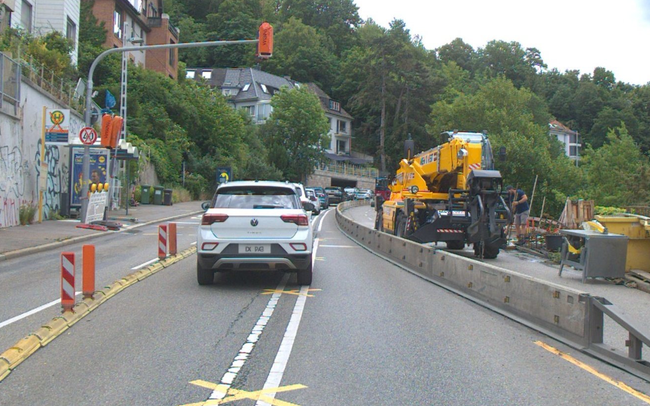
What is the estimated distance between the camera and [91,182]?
94.4ft

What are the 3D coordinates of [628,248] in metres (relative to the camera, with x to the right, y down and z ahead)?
(5.46, 0.79, 14.33)

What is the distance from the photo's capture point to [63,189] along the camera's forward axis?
94.3 ft

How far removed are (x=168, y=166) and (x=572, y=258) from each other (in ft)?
148

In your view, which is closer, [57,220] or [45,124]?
[45,124]

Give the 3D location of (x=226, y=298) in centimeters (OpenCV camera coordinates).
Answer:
(-133, 123, 1084)

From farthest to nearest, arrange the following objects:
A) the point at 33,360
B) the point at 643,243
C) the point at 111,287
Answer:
the point at 643,243 > the point at 111,287 > the point at 33,360

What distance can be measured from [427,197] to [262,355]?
1269 cm

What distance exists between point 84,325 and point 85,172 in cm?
2120

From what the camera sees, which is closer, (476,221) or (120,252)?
(476,221)

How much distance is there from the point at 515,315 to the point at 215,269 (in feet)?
13.8

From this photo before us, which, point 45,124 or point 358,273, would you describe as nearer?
point 358,273

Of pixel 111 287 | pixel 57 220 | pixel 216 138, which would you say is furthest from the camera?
pixel 216 138

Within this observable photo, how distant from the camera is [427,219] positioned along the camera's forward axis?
18349mm

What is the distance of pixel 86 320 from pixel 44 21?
43881 millimetres

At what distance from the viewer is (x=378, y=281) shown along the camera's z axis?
12996 mm

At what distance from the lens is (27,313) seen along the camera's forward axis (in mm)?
9485

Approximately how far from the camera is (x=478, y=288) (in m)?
11.4

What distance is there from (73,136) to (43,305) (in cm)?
2198

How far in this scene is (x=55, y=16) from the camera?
4886 cm

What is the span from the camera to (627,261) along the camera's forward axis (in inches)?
574

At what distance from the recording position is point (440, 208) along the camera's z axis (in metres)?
18.5

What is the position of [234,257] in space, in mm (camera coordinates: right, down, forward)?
(-1277, 735, 11254)
